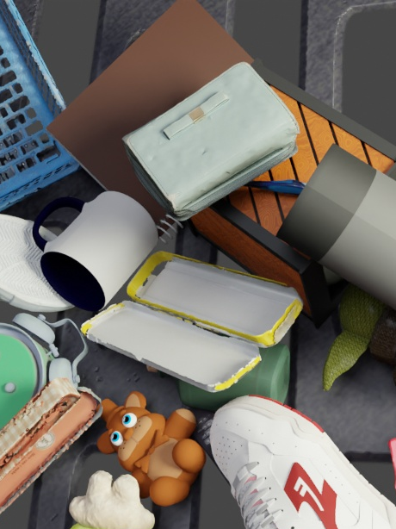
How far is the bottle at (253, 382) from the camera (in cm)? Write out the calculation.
Endpoints: (181, 402), (290, 361)
True size ~ 10.9 cm
Apparent size = sqrt((290 - 181)**2 + (402 - 361)**2) = 116 px
Focal length ~ 790 px
Distance = focal length * true size / apparent size = 790 * 10.9 / 116 = 74.2 cm
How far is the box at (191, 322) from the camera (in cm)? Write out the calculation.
Endpoints: (81, 330), (302, 302)
True size ~ 20.8 cm
Apparent size = sqrt((302 - 81)**2 + (330 - 302)**2) = 223 px
Distance = focal length * true size / apparent size = 790 * 20.8 / 223 = 73.7 cm
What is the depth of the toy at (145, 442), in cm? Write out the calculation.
Endpoints: (142, 394), (142, 498)
True size ~ 9.7 cm
Apparent size = 498 - 394 = 104 px
Distance = focal length * true size / apparent size = 790 * 9.7 / 104 = 73.7 cm
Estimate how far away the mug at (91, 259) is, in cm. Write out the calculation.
Endpoints: (141, 205), (56, 293)
True size ~ 12.4 cm
Apparent size = sqrt((141 - 56)**2 + (293 - 205)**2) = 122 px
Distance = focal length * true size / apparent size = 790 * 12.4 / 122 = 80.3 cm
